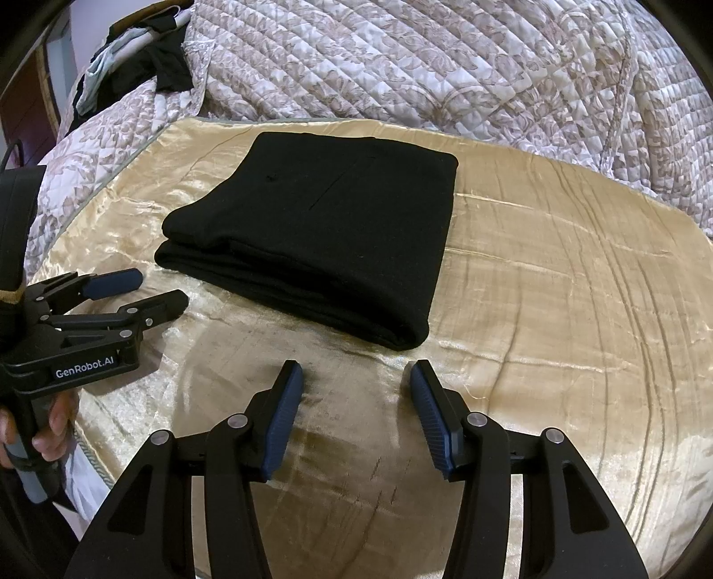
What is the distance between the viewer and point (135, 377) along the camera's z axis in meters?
0.122

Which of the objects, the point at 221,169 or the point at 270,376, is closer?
the point at 270,376

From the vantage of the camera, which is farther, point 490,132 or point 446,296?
point 490,132

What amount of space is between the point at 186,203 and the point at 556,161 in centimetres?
47.1

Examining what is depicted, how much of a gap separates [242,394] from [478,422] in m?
0.100

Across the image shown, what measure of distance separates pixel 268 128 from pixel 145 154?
227 millimetres

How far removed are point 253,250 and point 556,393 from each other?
0.544ft

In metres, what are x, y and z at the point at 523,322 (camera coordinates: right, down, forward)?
(0.091, 0.013, 0.127)

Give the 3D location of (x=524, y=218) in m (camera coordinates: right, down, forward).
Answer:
(0.136, -0.064, 0.183)

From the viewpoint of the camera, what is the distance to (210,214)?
0.528 ft

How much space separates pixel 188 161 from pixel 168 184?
0.056 meters

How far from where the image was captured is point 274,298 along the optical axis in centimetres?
14.1

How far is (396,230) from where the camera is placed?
0.145 m

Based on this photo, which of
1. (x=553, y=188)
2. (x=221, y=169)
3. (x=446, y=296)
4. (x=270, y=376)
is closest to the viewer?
(x=270, y=376)

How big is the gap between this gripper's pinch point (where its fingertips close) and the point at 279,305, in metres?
0.054

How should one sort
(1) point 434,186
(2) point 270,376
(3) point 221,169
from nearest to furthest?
1. (2) point 270,376
2. (1) point 434,186
3. (3) point 221,169

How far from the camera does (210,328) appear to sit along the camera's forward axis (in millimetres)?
141

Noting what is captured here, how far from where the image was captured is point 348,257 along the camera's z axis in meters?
0.129

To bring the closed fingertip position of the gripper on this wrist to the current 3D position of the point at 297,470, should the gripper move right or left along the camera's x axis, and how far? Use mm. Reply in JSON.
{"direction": "left", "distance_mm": 24}

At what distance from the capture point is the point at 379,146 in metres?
0.218

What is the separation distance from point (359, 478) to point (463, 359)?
7.0 centimetres

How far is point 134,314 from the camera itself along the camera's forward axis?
0.369ft

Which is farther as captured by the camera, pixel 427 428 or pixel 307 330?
pixel 307 330

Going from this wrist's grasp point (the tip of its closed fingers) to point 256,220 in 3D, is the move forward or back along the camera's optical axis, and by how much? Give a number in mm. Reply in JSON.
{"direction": "forward", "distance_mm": 21}

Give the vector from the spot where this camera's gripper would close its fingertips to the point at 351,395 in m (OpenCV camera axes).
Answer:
(-0.002, 0.005, -0.017)

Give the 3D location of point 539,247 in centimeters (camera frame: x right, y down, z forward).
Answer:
(13.3, -3.7, 16.2)

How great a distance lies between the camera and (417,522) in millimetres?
75
